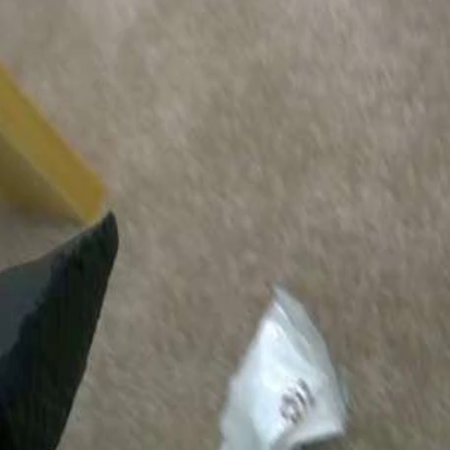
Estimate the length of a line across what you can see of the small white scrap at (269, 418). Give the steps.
True span ~ 5.2 cm
Edge pixels: (227, 398), (318, 442)
Span in pixels = sqrt((318 - 227)**2 + (442 - 398)**2) = 101 px
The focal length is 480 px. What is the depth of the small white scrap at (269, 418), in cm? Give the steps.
Distance = focal length * true span / span in pixels = 480 * 5.2 / 101 = 24.7 cm
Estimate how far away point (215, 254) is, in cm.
30.8
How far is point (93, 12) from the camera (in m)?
0.497
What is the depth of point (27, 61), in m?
0.517
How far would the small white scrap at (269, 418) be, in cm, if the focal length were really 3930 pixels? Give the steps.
Distance = focal length * true span / span in pixels = 3930 * 5.2 / 101 = 202.3 cm
